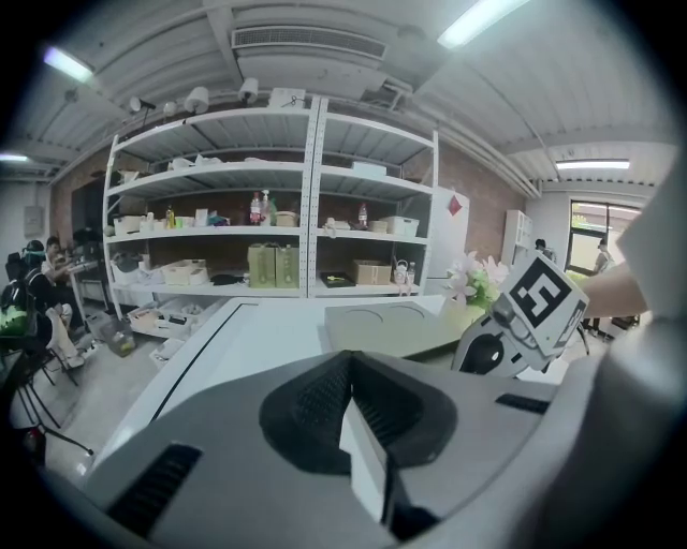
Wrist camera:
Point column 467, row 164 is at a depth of 1.91 meters.
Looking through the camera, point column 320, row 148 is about 0.92 meters away.
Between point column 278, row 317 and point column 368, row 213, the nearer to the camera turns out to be point column 278, row 317.
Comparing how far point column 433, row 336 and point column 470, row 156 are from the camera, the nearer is point column 433, row 336.
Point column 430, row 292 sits 1.49 meters from the camera.
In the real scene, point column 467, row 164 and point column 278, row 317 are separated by 3.19 meters, point to point.
